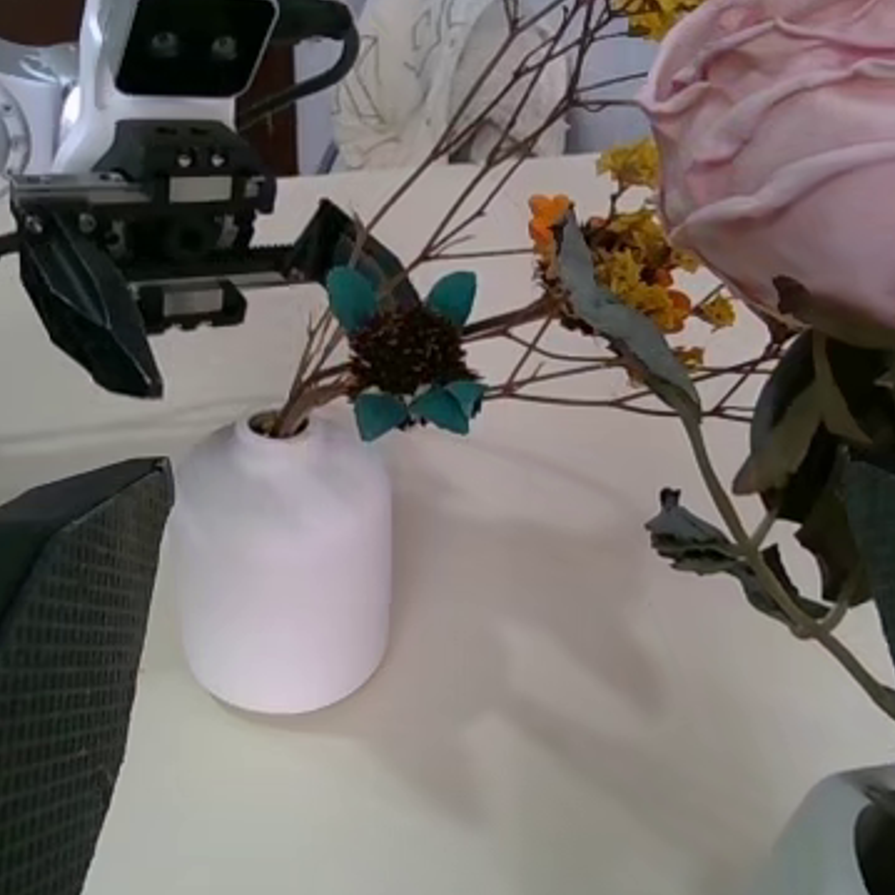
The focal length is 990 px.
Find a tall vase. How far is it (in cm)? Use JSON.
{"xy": [280, 517], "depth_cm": 30.8}
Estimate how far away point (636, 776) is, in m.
0.342
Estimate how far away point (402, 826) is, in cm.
32.4
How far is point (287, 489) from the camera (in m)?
0.304
